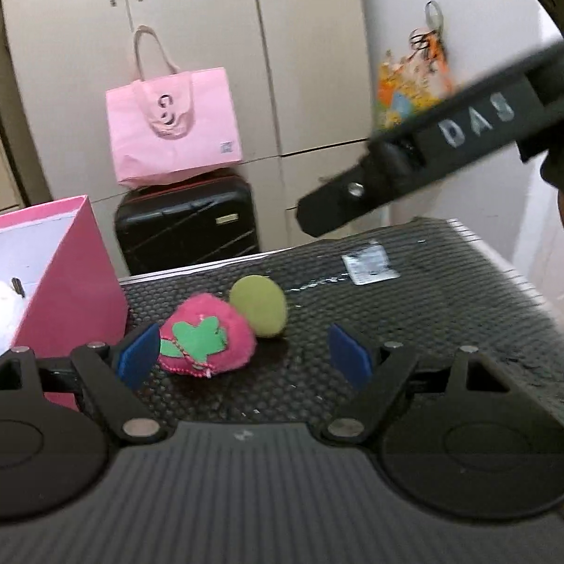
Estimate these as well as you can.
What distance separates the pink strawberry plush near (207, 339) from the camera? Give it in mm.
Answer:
212 mm
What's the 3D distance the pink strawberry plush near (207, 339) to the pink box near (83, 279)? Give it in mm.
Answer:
88 mm
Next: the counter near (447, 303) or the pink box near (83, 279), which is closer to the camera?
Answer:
the pink box
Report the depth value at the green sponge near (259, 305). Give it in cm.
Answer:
23.8 cm
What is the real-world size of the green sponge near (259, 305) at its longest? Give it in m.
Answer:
0.049 m
